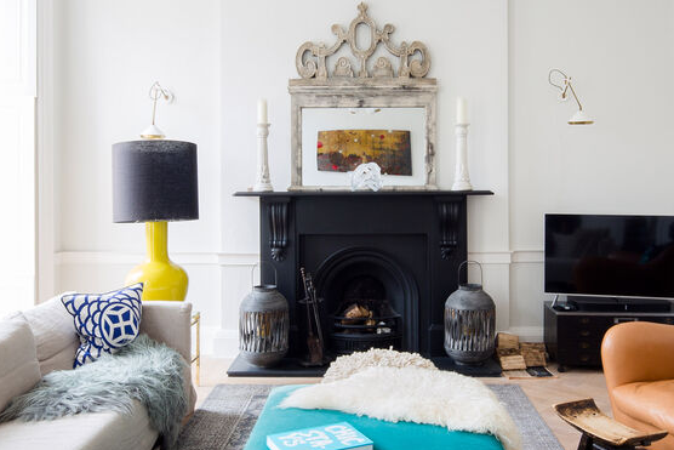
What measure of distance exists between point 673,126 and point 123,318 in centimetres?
394

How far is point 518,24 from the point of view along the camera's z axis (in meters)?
4.49

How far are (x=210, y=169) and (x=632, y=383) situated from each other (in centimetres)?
311

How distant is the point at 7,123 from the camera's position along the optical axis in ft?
14.2

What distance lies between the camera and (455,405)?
7.67ft

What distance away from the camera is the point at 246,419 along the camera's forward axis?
3493 mm

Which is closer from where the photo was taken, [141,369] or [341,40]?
[141,369]

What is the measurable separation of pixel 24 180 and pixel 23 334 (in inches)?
79.8

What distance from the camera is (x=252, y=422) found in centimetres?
342

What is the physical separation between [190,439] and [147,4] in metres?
3.10

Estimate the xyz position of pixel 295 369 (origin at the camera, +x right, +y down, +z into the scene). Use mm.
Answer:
(-269, 948, 4295)

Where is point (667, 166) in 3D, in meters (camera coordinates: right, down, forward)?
(2.45, -0.44, 4.51)

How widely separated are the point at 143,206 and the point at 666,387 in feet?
8.97

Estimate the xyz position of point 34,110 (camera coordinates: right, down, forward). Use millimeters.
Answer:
(-2053, -790, 4337)

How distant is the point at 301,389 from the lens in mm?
2687

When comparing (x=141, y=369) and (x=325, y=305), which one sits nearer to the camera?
(x=141, y=369)

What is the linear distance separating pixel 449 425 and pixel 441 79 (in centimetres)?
286

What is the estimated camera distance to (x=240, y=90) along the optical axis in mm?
4535

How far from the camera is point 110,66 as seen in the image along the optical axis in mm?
4664

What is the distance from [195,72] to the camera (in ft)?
15.2

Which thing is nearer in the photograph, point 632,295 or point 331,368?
point 331,368
